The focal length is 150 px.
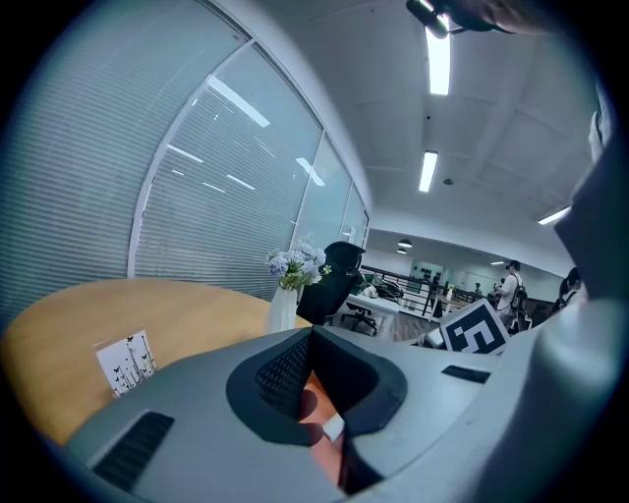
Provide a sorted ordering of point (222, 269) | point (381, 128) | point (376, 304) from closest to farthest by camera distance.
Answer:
point (222, 269)
point (376, 304)
point (381, 128)

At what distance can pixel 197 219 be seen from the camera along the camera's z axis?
65.7cm

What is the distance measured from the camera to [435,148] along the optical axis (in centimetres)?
211.8

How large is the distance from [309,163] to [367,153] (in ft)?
7.49

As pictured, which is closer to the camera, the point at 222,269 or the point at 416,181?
the point at 222,269

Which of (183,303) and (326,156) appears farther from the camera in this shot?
(326,156)

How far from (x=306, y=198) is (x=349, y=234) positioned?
1575 millimetres

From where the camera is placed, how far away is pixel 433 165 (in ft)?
6.22

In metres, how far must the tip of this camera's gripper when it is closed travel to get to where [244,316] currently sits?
0.55

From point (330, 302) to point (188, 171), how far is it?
107.7 cm

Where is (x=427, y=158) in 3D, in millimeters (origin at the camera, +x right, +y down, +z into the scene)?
(1822, -1532, 1850)

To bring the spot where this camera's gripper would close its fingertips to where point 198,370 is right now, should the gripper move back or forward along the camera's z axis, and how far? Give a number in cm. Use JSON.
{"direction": "back", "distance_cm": 6.6}

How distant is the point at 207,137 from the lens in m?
0.57

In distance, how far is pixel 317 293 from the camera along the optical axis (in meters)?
0.84

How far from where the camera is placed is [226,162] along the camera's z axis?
27.90 inches

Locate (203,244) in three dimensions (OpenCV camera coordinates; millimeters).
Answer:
(-626, -44, 717)

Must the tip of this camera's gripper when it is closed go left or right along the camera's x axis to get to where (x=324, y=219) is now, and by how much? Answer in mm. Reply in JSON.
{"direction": "right", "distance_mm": 108}

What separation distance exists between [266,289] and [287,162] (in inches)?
43.09

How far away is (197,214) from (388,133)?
3.27 metres

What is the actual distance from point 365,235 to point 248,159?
364.2cm

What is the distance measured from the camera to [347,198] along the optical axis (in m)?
2.38

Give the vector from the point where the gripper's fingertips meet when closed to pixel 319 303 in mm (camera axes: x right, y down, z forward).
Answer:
(17, 253, 748)

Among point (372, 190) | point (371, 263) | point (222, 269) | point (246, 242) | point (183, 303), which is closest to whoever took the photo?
point (183, 303)

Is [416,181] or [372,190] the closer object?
[416,181]

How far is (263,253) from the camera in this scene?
113.0 centimetres

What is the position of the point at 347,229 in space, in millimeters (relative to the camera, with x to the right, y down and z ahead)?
(582, -414, 2662)

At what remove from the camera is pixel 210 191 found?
68.3 cm
